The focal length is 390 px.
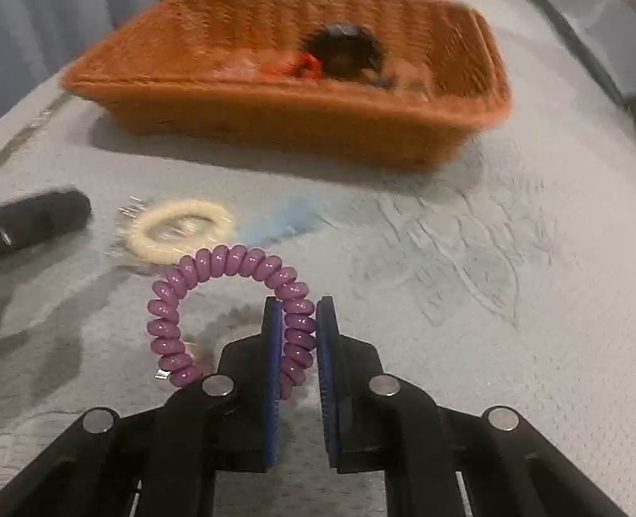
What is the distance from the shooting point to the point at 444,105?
0.527ft

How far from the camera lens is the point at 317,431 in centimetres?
13.9

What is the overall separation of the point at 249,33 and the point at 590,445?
15.55 inches

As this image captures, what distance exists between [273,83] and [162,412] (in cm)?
15.6

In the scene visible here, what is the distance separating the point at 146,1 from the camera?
1.981 feet

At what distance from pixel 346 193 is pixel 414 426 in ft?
0.53

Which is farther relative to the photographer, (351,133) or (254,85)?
(351,133)

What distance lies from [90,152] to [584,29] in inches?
26.09

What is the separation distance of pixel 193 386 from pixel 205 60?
0.32 metres

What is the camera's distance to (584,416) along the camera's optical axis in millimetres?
134

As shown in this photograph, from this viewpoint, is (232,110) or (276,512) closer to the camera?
(276,512)

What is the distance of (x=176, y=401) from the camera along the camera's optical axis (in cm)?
7.3

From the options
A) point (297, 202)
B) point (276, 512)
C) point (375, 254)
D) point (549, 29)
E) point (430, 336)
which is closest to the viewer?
point (276, 512)

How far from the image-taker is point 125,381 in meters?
0.15

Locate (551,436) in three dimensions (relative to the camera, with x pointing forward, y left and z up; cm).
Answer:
(13.0, -9.9, -7.8)

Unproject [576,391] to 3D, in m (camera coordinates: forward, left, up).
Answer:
(0.141, -0.118, -0.064)

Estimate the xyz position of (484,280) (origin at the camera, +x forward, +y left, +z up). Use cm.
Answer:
(17.9, -8.2, -1.2)

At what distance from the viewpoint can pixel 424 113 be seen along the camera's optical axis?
6.27 inches

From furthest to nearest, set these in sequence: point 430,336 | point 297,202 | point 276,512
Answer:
point 297,202 → point 430,336 → point 276,512

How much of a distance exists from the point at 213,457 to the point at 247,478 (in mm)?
78

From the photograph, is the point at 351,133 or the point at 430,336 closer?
the point at 430,336

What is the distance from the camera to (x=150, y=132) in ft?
0.83

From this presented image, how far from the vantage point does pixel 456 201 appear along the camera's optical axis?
0.691ft
